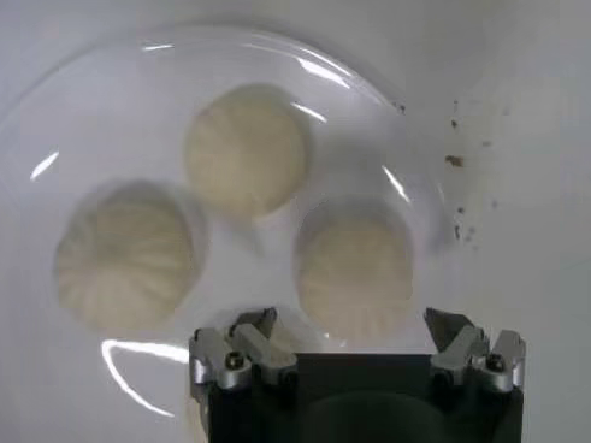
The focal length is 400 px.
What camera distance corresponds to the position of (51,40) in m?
0.26

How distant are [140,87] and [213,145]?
0.191ft

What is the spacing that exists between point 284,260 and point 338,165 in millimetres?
72

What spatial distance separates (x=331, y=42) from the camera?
0.27 metres

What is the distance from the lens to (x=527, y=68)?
0.934 feet

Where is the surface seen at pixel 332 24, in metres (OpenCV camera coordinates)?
(0.027, -0.138, 0.275)

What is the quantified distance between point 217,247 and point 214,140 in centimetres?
6.7

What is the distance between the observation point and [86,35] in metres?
0.26

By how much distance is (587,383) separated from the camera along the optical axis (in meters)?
0.28

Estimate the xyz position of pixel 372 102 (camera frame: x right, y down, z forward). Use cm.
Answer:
(5.3, -8.1, 26.5)

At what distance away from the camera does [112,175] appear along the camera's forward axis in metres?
0.25

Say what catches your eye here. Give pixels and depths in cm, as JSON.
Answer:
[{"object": "plate", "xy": [16, 182], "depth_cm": 25.1}]

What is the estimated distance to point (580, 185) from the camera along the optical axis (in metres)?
0.29

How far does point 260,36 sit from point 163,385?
0.755ft

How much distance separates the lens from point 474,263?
0.902 ft
